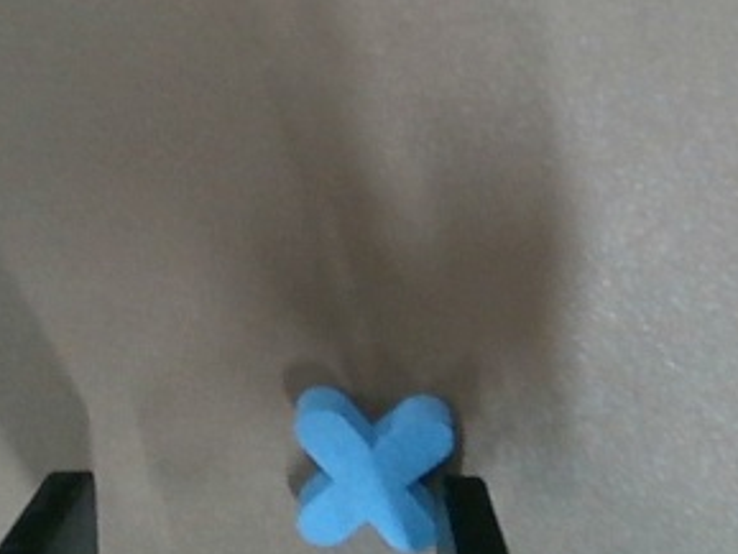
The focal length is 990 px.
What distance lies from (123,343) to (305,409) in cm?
3.0

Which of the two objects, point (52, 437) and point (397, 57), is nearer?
point (397, 57)

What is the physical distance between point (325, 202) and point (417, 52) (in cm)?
2.6

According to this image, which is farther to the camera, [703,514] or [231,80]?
[703,514]

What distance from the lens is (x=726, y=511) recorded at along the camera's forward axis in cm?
16.3

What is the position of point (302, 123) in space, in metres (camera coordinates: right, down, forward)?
(-0.010, -0.022, 0.142)

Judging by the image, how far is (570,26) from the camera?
0.449ft

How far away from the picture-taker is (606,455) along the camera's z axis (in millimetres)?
160

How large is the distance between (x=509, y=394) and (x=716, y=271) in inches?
1.42

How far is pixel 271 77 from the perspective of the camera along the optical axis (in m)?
0.140

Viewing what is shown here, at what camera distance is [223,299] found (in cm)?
15.2

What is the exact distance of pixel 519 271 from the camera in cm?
15.0

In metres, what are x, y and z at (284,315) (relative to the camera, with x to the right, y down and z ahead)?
(-0.013, 0.006, 0.153)

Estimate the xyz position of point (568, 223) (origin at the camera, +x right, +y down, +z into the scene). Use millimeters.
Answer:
(29, -8, 147)

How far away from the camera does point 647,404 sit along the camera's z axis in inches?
6.17

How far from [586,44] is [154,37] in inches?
2.41

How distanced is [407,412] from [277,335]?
2.3 centimetres

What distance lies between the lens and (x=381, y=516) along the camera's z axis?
155 millimetres

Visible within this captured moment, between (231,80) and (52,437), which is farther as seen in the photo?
(52,437)

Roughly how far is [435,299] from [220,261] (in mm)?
33

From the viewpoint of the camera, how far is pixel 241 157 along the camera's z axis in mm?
144
